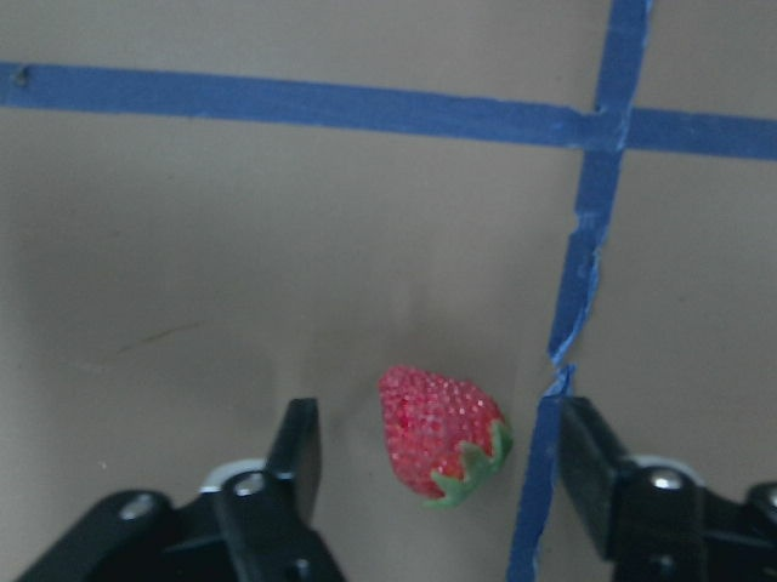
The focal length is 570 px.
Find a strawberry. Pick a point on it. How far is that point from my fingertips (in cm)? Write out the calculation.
Where the fingertips would meet: pixel (438, 426), depth ≈ 15.9 cm
Strawberry: pixel (449, 439), depth ≈ 13.3 cm
Ahead = object depth - fingertip depth = 13.3 - 15.9 = -2.6 cm
Right of the fingertips ≈ 0.1 cm
Down from the fingertips ≈ -0.3 cm
Distance = √(ahead² + right² + down²) = √((-2.6)² + 0.1² + (-0.3)²) = 2.6 cm
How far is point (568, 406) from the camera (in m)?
0.15
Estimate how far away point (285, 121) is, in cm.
13.5
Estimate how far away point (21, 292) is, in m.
0.15
